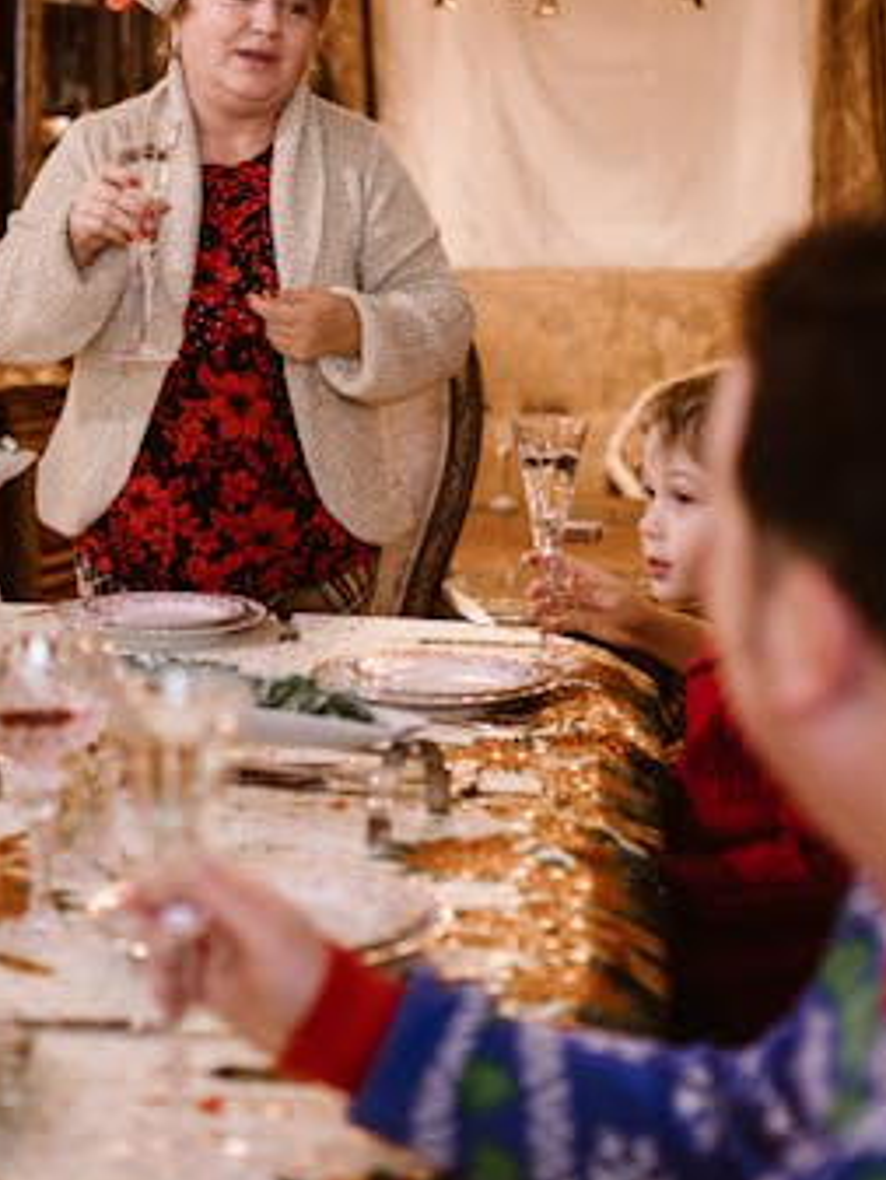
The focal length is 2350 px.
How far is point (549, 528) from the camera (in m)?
2.455
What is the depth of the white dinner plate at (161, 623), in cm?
247.7
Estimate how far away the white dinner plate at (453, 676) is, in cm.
227.3
